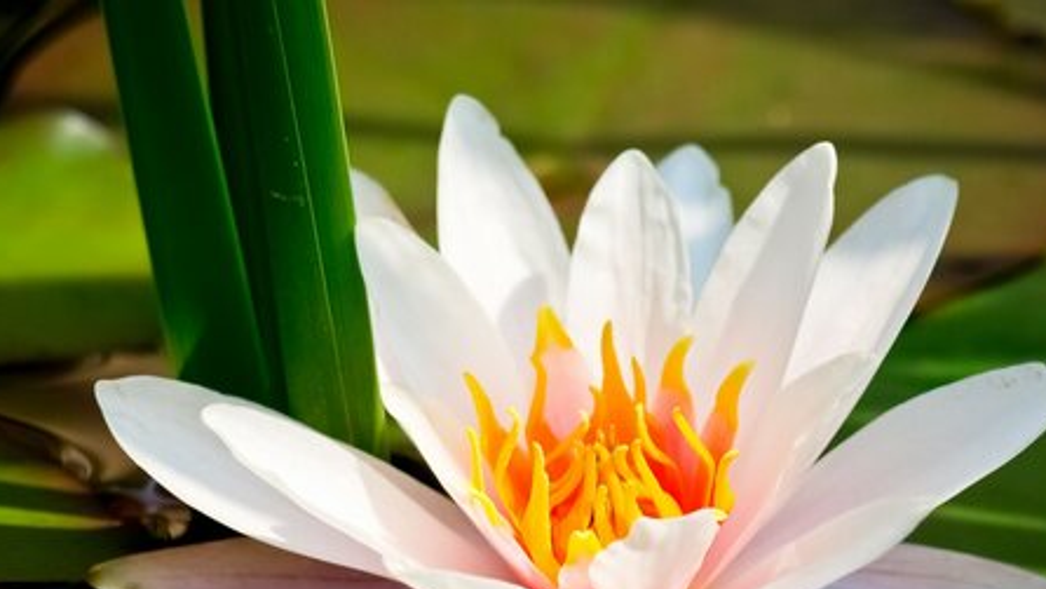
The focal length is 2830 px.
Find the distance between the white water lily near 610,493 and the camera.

34.4cm

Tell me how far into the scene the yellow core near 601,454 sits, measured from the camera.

34.7cm

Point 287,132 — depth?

34.6cm

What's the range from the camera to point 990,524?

38.2cm

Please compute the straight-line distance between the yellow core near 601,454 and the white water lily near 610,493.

0.6cm

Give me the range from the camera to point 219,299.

36.2cm

